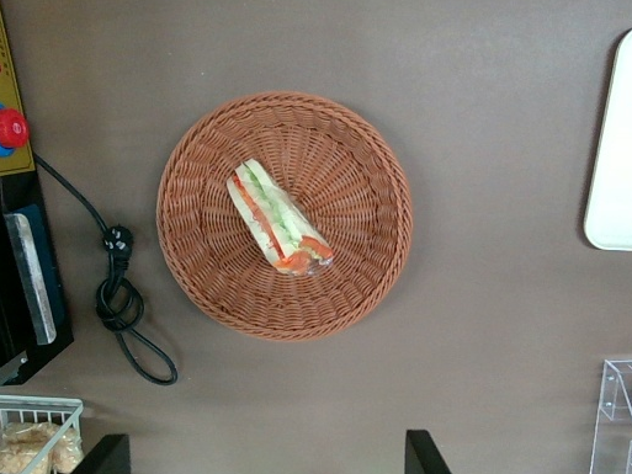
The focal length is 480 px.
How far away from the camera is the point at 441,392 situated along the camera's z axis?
64.5 cm

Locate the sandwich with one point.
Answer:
(277, 218)

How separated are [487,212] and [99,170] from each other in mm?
486

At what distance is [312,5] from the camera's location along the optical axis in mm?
555

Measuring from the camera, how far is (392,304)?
62.3 centimetres

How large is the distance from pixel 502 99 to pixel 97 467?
1.867 ft

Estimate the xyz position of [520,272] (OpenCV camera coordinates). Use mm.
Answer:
(265, 46, 607)

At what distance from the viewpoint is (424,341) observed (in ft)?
2.07

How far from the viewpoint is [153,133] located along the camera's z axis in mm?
591

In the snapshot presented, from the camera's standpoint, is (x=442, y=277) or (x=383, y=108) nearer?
(x=383, y=108)

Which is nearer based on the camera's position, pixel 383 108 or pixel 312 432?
pixel 383 108

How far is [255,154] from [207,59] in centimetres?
12.3

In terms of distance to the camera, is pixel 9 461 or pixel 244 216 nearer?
pixel 244 216

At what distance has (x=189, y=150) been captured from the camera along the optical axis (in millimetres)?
548

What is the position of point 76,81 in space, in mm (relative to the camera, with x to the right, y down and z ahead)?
(-284, -184, 583)

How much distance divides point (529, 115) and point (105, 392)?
0.67m

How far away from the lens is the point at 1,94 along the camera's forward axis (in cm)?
53.9

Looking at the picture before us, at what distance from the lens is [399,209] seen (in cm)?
55.3

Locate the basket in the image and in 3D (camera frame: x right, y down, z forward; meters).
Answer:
[357,134], at (0.048, -0.115, 0.542)
